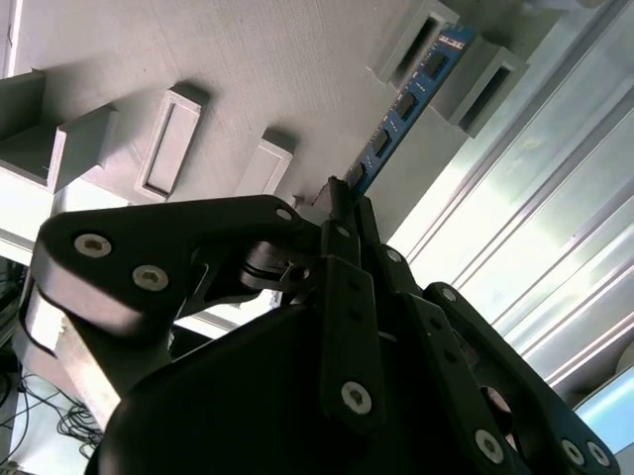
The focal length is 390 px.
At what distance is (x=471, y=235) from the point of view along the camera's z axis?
0.229 m

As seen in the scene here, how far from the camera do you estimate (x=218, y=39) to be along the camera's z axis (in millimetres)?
173

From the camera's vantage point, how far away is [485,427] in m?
0.072

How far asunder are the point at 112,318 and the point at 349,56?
5.98 inches

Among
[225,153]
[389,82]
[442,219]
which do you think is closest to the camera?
[389,82]

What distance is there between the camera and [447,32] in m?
0.138

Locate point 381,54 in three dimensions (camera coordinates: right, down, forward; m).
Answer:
(0.029, -0.080, 0.173)

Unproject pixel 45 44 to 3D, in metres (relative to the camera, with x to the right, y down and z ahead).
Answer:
(-0.124, -0.087, 0.177)

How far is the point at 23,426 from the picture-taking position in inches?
62.39

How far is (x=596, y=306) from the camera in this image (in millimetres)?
254

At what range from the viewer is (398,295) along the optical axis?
10.7cm

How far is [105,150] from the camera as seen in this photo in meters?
0.202

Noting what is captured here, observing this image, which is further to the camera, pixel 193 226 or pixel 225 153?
pixel 225 153

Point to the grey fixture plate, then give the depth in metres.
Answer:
(248, 79), 0.182 metres

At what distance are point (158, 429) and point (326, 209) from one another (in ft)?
0.344

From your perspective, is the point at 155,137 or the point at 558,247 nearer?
the point at 155,137

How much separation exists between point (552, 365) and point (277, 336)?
0.284m

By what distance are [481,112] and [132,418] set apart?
0.167 m

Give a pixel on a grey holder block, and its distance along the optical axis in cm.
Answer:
(474, 71), 16.4 cm
